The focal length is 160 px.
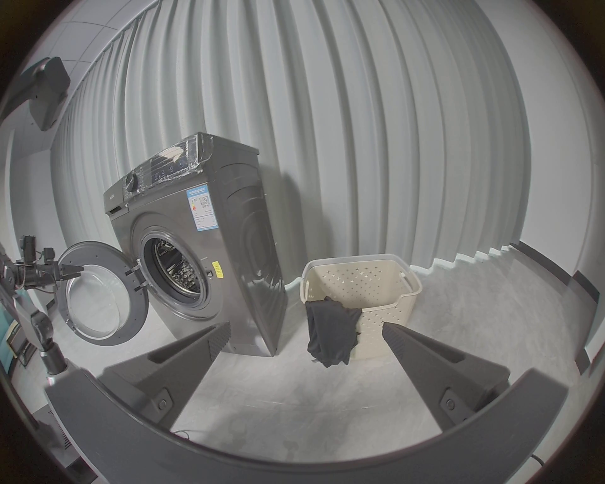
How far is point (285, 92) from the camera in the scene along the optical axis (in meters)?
0.639

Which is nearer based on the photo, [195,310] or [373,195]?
[195,310]

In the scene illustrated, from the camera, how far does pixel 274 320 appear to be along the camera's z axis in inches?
26.70

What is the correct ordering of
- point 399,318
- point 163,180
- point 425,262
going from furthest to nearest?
point 425,262 → point 399,318 → point 163,180

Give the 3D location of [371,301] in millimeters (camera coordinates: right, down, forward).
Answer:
(321, 280, 710)

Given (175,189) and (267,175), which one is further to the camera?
(267,175)

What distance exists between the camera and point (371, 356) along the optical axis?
1.792 ft

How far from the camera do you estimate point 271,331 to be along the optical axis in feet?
2.029

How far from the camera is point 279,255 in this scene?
3.222ft

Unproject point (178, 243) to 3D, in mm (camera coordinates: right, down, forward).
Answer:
(-379, 4, 426)

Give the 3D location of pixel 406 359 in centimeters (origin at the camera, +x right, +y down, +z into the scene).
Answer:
(5.6, 6.3, 6.6)

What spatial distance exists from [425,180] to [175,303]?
4.610 ft

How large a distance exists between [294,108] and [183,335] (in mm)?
1276

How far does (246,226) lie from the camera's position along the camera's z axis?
52.3cm

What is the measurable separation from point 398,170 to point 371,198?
0.734 feet

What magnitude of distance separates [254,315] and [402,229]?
91.4 cm

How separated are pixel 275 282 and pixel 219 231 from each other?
0.450 metres

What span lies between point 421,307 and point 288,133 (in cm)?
115.0

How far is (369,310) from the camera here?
42.9 centimetres

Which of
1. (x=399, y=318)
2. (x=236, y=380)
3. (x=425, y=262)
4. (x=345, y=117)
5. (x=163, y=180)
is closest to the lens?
(x=163, y=180)

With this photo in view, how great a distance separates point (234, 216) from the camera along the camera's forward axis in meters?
0.447

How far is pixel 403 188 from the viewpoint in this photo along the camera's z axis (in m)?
0.808
